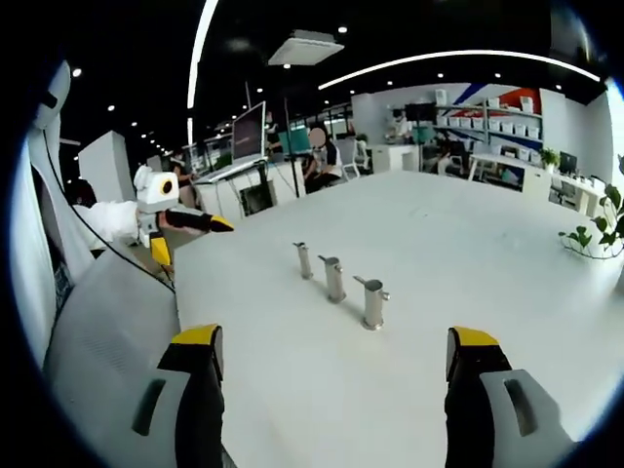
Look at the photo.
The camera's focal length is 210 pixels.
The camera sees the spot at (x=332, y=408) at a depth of 14.6 cm.
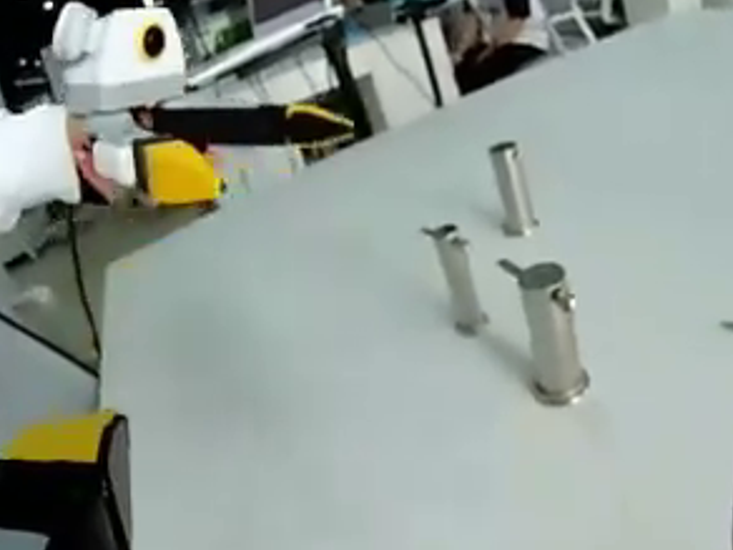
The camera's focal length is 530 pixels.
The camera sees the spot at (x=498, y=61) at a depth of 239.3 cm.
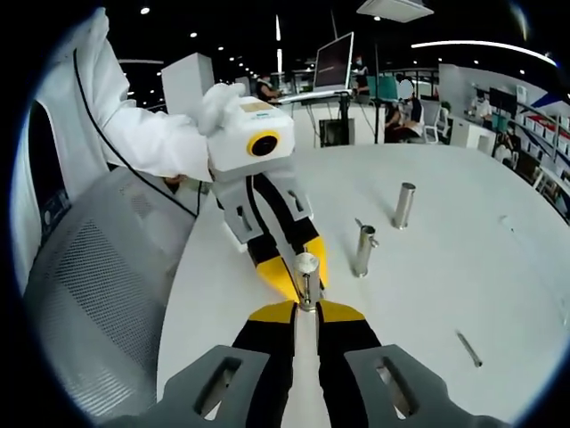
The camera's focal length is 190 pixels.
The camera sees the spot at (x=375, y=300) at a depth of 16.5 cm.
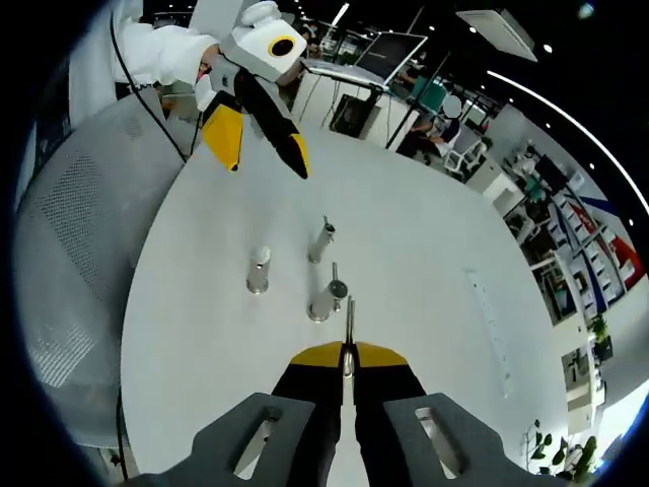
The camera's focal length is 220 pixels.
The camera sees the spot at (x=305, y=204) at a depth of 33.9 cm.
